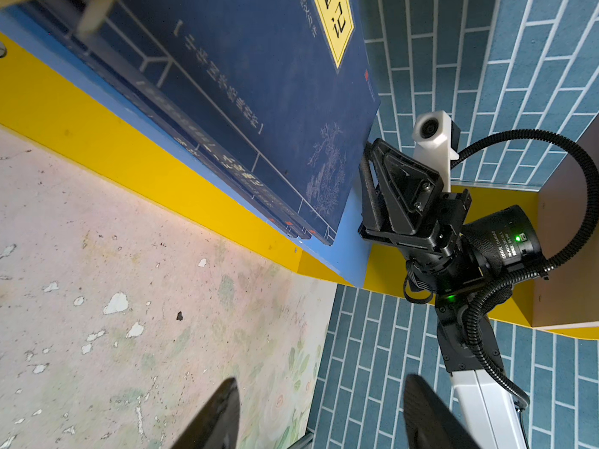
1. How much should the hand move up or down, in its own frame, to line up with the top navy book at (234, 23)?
Shift 10.1 centimeters up.
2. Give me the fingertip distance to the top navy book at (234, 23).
11.9 centimeters away.
